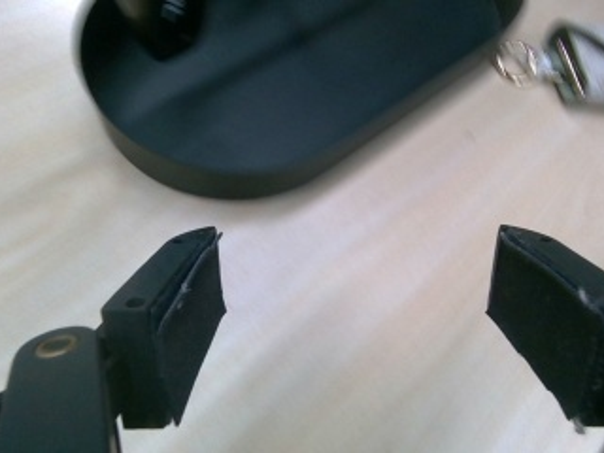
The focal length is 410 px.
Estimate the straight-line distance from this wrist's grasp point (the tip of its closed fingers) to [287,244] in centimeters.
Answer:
9.1

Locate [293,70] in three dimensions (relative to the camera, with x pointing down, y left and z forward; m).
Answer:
(-0.093, 0.005, 0.245)

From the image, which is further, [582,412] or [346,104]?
[346,104]

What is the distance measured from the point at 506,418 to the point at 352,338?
0.078 metres

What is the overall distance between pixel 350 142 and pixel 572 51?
0.182 metres

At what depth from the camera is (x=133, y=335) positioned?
0.222ft

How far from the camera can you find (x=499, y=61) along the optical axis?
0.276 m

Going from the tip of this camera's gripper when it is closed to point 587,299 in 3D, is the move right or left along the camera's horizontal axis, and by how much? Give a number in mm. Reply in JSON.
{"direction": "right", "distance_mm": 35}

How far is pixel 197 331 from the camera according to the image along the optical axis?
0.087 m

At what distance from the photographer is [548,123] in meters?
0.260

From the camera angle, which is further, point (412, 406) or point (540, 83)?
point (540, 83)

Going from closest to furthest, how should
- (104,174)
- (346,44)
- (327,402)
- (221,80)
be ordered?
(327,402), (104,174), (221,80), (346,44)

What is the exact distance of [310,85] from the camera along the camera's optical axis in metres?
0.243

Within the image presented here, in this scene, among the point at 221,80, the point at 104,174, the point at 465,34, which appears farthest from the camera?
the point at 465,34

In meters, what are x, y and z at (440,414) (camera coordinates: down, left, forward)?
(0.083, -0.061, 0.178)

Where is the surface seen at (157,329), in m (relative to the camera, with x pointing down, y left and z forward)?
(0.017, 0.024, 0.069)

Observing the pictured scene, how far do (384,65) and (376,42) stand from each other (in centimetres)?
1.9

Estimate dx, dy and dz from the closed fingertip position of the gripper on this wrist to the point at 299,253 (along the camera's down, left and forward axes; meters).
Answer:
(0.006, 0.015, 0.087)

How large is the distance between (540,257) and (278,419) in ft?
0.422

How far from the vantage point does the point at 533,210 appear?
23.0cm

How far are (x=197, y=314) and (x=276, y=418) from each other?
0.339ft

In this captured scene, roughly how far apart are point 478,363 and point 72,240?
195mm

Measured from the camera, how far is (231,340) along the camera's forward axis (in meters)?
0.179

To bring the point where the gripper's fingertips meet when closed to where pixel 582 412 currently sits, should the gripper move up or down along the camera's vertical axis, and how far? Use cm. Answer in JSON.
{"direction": "down", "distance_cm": 2.6}

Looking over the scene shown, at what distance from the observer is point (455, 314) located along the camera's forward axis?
0.198 metres

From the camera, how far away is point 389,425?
0.569ft
